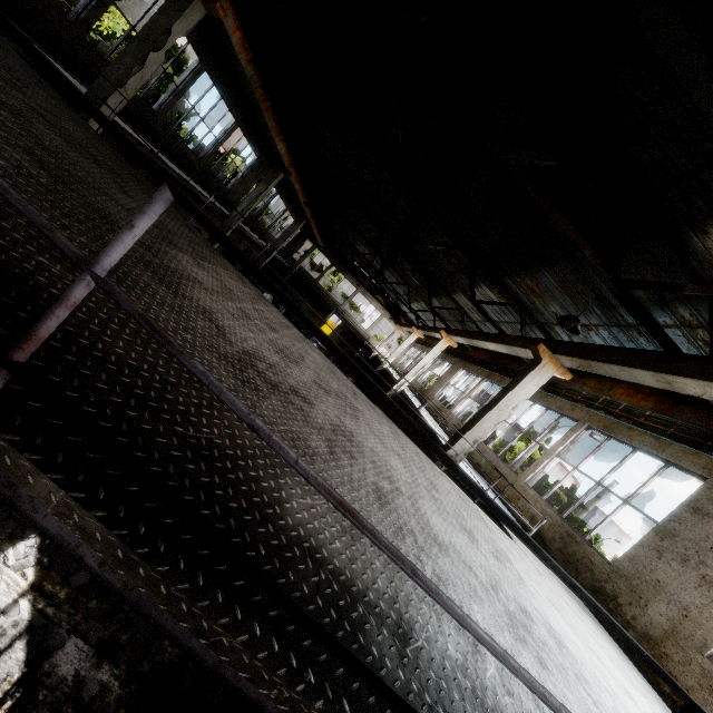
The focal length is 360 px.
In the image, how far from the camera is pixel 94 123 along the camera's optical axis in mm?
8578

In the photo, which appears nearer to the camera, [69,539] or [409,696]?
[69,539]

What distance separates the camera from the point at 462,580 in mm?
2480

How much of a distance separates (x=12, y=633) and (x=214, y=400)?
174 inches

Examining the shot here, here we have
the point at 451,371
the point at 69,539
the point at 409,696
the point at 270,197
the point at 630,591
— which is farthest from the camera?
the point at 270,197

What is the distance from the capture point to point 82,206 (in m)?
2.36

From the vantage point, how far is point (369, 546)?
70.0 inches

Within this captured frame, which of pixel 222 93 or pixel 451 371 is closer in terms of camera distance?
pixel 222 93

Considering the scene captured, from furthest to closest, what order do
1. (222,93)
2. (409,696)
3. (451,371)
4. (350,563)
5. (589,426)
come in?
(451,371) > (222,93) > (589,426) > (350,563) > (409,696)

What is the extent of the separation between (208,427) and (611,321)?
10816 mm

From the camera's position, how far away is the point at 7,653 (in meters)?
3.57

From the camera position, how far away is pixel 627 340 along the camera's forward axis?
9414 millimetres

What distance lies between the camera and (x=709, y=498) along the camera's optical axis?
6.91 meters

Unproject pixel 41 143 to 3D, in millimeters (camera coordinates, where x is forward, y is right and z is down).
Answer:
(2740, -2419, -1640)

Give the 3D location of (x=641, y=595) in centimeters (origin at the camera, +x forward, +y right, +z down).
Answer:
(657, 524, 440)

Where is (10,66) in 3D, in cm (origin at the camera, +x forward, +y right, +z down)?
(411, -399, -335)

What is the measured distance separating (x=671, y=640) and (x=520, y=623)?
18.1ft

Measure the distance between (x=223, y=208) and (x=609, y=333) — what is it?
60.3 ft

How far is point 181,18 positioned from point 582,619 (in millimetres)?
14241

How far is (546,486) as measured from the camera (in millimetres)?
32906

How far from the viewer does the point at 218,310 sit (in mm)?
2980

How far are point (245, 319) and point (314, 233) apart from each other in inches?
1209
